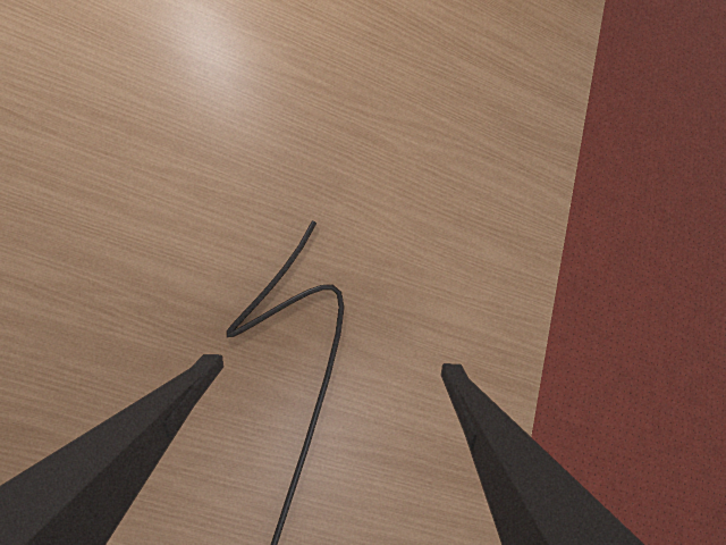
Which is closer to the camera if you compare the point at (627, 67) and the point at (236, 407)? The nearer one is the point at (236, 407).
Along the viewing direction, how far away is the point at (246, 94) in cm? It's about 23.6 centimeters away.
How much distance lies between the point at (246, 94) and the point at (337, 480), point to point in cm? approx 31.7 centimeters
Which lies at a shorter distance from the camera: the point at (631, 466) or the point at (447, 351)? The point at (447, 351).
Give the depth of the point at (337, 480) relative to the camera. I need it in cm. The depth is 20.2 centimeters.
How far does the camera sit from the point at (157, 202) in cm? Maybe 20.9 centimeters.
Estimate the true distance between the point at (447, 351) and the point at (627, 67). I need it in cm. Best guess: 227.9 centimeters.
